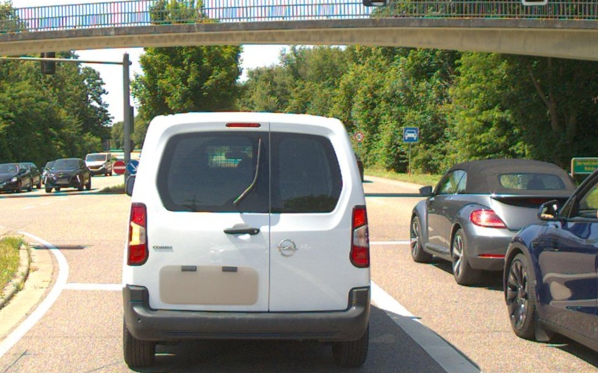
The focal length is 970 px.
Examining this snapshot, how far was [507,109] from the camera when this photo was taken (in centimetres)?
4608

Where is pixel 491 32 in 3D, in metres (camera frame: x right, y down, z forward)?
(6.99, -5.35, 35.62)

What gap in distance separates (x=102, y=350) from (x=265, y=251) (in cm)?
191

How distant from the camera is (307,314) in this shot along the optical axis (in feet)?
21.5

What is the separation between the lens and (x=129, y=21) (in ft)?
125

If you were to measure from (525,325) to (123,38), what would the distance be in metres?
32.3

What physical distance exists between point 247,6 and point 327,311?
31.0 metres

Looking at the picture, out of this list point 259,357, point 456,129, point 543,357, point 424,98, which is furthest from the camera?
point 424,98

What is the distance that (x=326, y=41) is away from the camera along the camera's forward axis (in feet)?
121

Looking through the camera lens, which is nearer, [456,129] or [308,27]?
[308,27]

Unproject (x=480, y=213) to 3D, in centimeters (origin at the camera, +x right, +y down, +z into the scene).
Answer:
(216, 30, 1176)

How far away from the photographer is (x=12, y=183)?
46976 millimetres

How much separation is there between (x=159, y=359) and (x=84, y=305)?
11.0ft

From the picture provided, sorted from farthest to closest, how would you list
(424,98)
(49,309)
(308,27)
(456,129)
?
(424,98) → (456,129) → (308,27) → (49,309)

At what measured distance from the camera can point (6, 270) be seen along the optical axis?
12134 mm

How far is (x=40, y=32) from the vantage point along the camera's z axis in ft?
126

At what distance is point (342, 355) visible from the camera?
7.08m

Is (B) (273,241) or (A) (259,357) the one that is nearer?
(B) (273,241)

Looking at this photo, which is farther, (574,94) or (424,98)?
(424,98)

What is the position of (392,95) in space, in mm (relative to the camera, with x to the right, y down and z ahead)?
(6040, -5612, 62872)

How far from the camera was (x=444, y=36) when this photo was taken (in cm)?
3603

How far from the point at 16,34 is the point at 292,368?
113 ft

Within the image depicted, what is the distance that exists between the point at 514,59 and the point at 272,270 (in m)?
39.3
